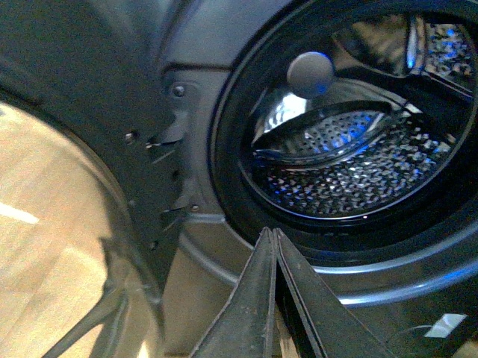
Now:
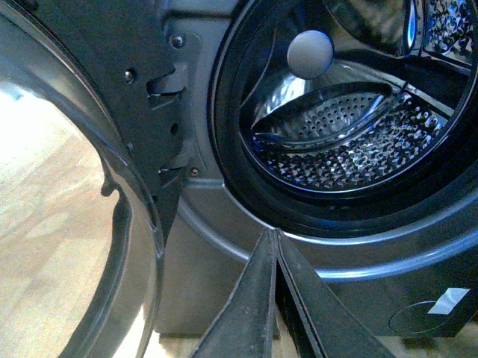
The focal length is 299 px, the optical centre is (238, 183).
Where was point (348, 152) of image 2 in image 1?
[348, 169]
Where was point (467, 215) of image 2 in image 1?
[463, 247]
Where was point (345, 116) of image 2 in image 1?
[345, 133]
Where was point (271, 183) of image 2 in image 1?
[271, 213]
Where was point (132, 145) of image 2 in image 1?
[134, 202]
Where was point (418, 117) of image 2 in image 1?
[418, 138]
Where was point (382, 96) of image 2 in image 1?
[383, 114]
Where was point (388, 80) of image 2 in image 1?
[389, 97]
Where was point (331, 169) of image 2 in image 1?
[331, 187]
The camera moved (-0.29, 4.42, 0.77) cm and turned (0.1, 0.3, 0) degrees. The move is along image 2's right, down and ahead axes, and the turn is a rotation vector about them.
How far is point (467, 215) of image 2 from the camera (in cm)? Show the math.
Match in image 1: (463, 247)
Lens distortion: small
Without the rotation = (463, 247) rotated by (-0.1, -0.3, 0) degrees = (461, 247)
Disparity in y = 247 - 215 = 32 px
Pixels from centre = 247 - 183 = 64 px
Depth = (focal length * move down - pixels from centre * move ahead) / disparity = (299 * 4.42 - 64 * 0.77) / 32 = (1321.58 - 49.28) / 32 = 1272.3 / 32 = 39.8 cm
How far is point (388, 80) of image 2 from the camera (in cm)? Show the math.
Match in image 1: (389, 97)
Lens distortion: small
Without the rotation = (389, 97) rotated by (-0.1, -0.3, 0) degrees = (387, 98)
Disparity in y = 98 - 80 = 18 px
Pixels from centre = 98 - 183 = -85 px
Depth = (focal length * move down - pixels from centre * move ahead) / disparity = (299 * 4.42 - (-85) * 0.77) / 18 = (1321.58 - (-65.45)) / 18 = 1387.03 / 18 = 77.1 cm
